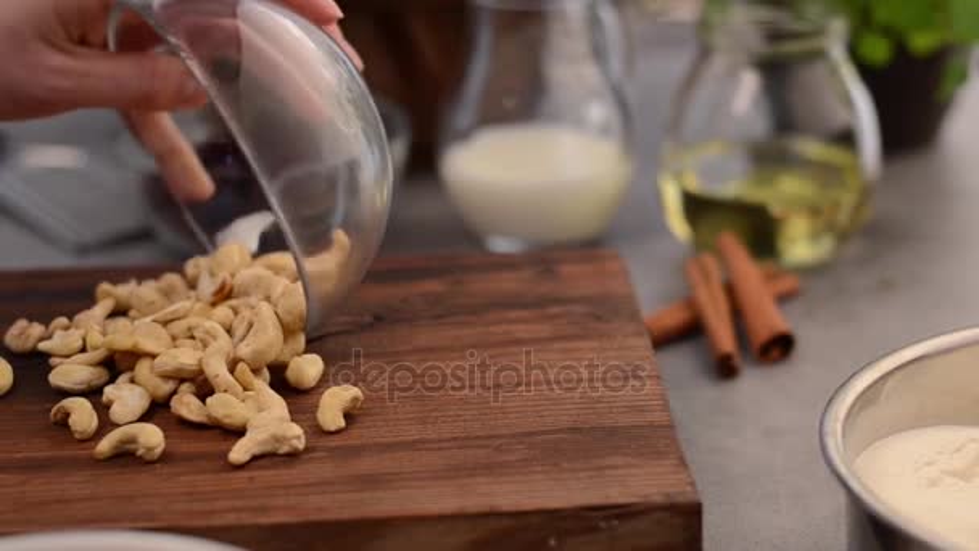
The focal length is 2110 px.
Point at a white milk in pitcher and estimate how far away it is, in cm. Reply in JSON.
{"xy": [537, 182], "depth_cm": 100.8}
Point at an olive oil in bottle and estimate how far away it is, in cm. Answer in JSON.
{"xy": [765, 197], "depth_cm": 100.4}
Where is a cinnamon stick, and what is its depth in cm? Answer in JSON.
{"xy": [689, 319], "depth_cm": 95.6}
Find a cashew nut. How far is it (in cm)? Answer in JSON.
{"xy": [268, 442], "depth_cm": 74.6}
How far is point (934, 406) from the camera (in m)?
0.747
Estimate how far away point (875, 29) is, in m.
1.069
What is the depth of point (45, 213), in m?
1.087
